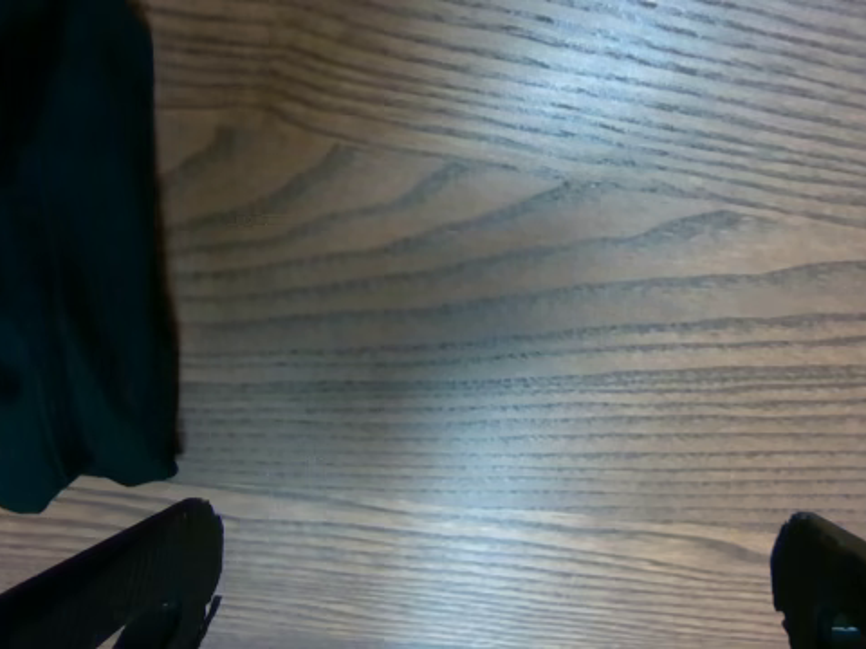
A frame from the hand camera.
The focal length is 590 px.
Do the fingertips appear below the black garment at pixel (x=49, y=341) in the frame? Yes.
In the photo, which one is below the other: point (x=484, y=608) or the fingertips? In the photo, point (x=484, y=608) is below the fingertips.
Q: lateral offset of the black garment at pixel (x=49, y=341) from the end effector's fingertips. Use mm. That's 117 millimeters to the left.
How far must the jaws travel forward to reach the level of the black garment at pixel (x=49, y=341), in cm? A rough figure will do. That'd be 6 centimeters.
